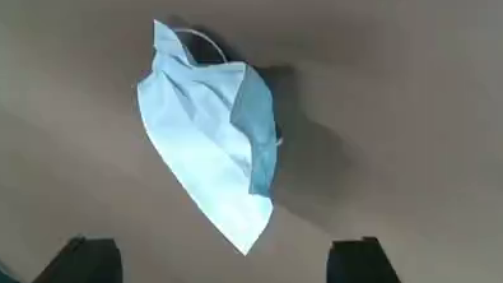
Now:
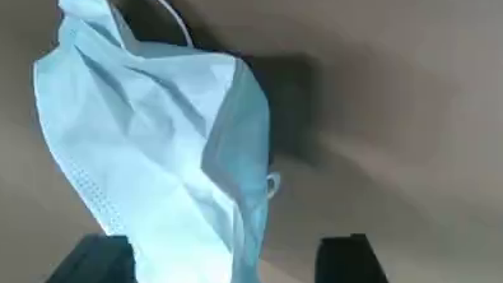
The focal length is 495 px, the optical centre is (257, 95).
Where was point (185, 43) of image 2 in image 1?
[222, 61]
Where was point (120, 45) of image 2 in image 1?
[187, 66]
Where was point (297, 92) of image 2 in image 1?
[288, 86]
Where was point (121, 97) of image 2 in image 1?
[189, 99]
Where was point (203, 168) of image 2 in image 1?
[230, 120]
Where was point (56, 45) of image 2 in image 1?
[151, 71]
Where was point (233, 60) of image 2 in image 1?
[245, 65]
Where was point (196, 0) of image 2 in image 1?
[228, 37]
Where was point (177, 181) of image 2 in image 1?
[224, 149]
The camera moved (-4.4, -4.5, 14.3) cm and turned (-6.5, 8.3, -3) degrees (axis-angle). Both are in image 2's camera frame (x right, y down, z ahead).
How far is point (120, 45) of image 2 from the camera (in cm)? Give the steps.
In image 1: (187, 66)
Lens distortion: small
Without the rotation = (187, 66) rotated by (6.5, -8.3, 3) degrees = (113, 1)
Parallax in y = 1 − 45 = -44 px
Pixels from centre = 1 − 95 = -94 px
Depth = (focal length × move down − pixels from centre × move ahead) ÷ parallax = (495 × (-4.5) − (-94) × 14.3) ÷ (-44) = (-2227.5 − (-1344.2)) ÷ (-44) = -883.3 ÷ (-44) = 20.1 cm
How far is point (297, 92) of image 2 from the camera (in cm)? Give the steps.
In image 1: (288, 86)
Lens distortion: small
Without the rotation = (288, 86) rotated by (6.5, -8.3, 3) degrees = (218, 29)
Parallax in x = 218 − 297 = -79 px
Pixels from centre = 218 − 257 = -39 px
Depth = (focal length × move right − pixels from centre × move ahead) ÷ parallax = (495 × (-4.4) − (-39) × 14.3) ÷ (-79) = (-2178 − (-557.7)) ÷ (-79) = -1620.3 ÷ (-79) = 20.5 cm
